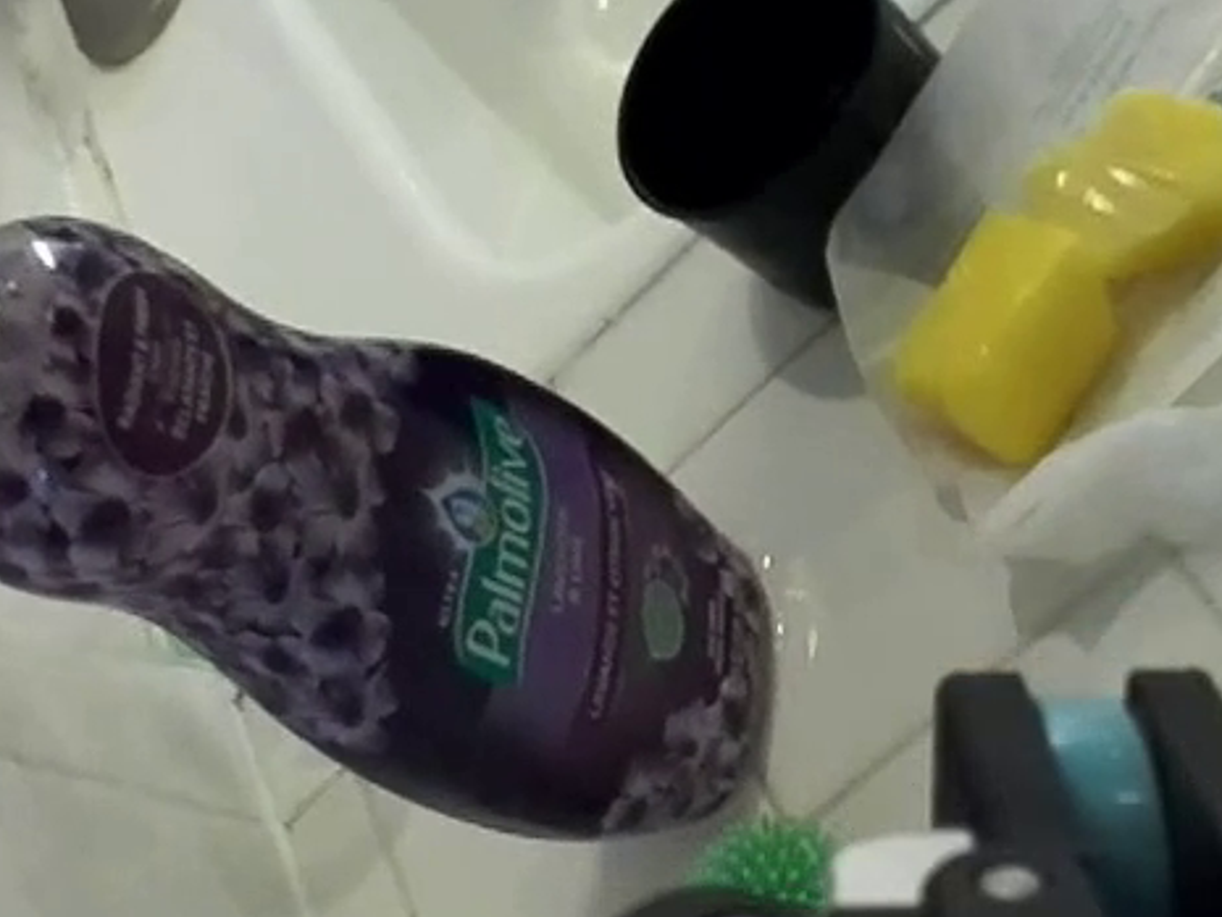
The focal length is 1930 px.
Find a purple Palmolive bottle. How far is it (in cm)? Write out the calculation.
Pixel: (411, 555)
Endpoints: (188, 648), (353, 336)
Size in pixels = sqrt((353 - 188)^2 + (648 - 336)^2) = 353 px
Real size ≈ 6.8 cm
Distance from the camera = focal length * real size / size in pixels = 1930 * 6.8 / 353 = 37.2 cm
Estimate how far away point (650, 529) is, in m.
0.447
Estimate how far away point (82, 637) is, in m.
0.552
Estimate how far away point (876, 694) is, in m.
0.455
